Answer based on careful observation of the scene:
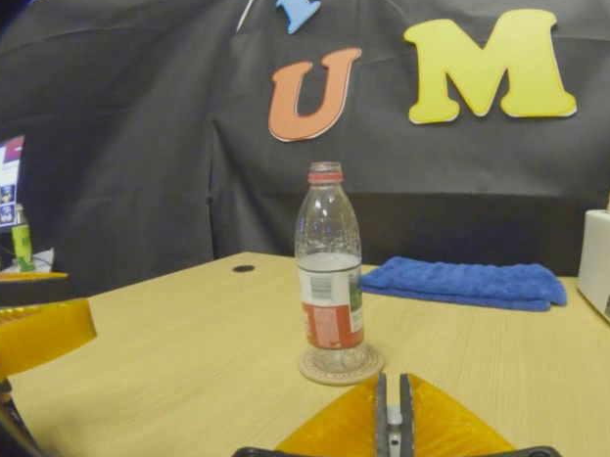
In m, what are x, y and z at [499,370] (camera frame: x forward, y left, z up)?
(0.254, -0.192, -0.164)

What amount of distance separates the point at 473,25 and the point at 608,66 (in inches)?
12.70

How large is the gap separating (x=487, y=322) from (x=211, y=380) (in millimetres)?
366

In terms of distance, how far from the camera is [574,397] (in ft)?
0.561

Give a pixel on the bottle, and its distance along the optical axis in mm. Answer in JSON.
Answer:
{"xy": [330, 269], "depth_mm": 293}

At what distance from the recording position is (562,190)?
472mm

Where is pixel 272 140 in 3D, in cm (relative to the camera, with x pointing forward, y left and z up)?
(95.4, 10.8, 30.3)

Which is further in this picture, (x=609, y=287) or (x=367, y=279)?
(x=367, y=279)

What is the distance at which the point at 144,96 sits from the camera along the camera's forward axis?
111.3 cm

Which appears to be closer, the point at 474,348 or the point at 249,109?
the point at 474,348

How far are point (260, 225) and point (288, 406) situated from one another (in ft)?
2.741

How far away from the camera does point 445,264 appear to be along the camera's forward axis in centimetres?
61.4

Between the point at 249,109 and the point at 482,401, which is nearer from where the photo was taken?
the point at 482,401

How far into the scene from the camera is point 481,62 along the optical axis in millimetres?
545

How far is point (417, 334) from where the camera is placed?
1.224 feet

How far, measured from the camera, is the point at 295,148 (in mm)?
913

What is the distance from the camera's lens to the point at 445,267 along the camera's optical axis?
60.2cm

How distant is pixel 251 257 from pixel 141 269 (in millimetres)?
465
